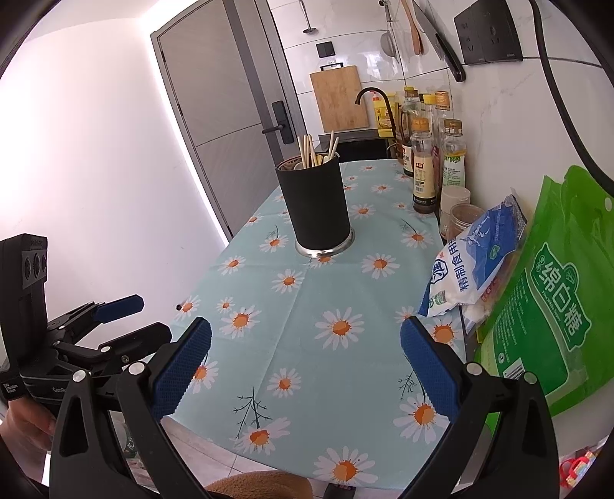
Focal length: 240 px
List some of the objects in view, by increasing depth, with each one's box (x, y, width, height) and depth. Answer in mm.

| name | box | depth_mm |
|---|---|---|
| blue white salt bag | [419, 195, 107, 122] | 251 |
| glass jar | [446, 204, 39, 38] | 289 |
| glass sauce bottle | [442, 119, 25, 68] | 314 |
| glass sauce bottle | [432, 91, 21, 97] | 333 |
| black utensil holder | [276, 155, 75, 97] | 371 |
| glass sauce bottle | [424, 94, 17, 104] | 374 |
| glass sauce bottle | [411, 117, 26, 97] | 435 |
| glass sauce bottle | [400, 87, 21, 89] | 510 |
| wooden cutting board | [310, 66, 59, 66] | 1028 |

